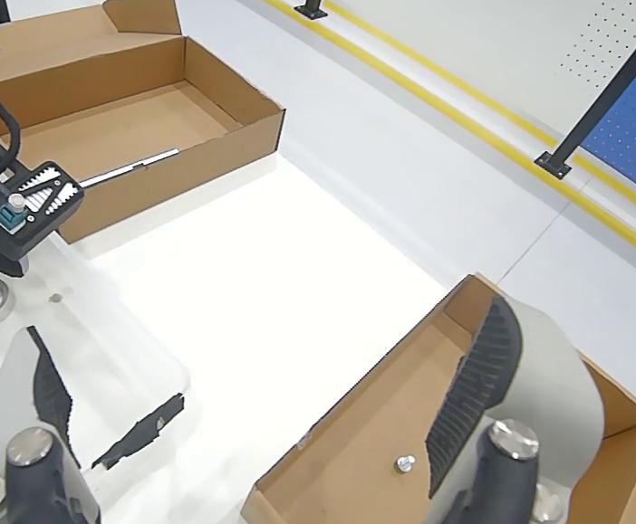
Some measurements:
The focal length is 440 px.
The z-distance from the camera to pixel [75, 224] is 42.3 cm.
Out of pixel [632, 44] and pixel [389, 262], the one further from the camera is pixel [632, 44].
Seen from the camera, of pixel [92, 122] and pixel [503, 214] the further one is pixel [503, 214].
